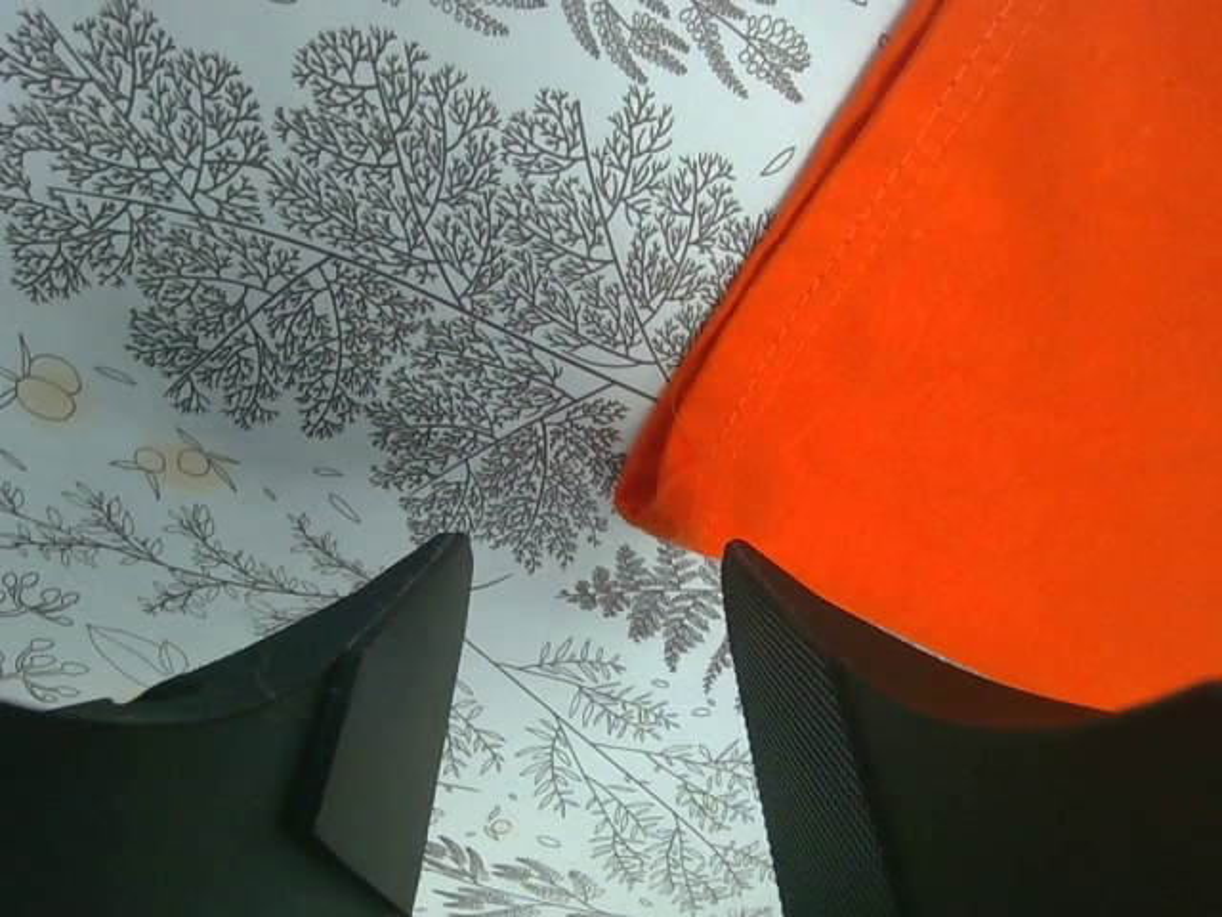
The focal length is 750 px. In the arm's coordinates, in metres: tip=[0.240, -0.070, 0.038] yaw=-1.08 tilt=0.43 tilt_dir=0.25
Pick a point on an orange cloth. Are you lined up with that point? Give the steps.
Orange cloth: pixel (948, 396)
Going straight down, the gripper lands at: (578, 495)
Error right in the image: about 0.081 m
Error up in the image: about 0.022 m
Image right, in the arm's axes = (cos(yaw), sin(yaw)) = (cos(-1.08), sin(-1.08)) = (0.471, -0.882)
Image up, in the arm's axes = (-sin(yaw), cos(yaw)) = (0.882, 0.471)
Move = error right * image right + error up * image up = 0.081 * (0.471, -0.882) + 0.022 * (0.882, 0.471) = (0.058, -0.061) m
New position = tip + move = (0.240, -0.070) + (0.058, -0.061) = (0.298, -0.131) m
Distance to move = sqrt(0.058^2 + (-0.061)^2) = 0.084 m
Lined up (within 0.02 m)? 0.084 >= 0.02, so no
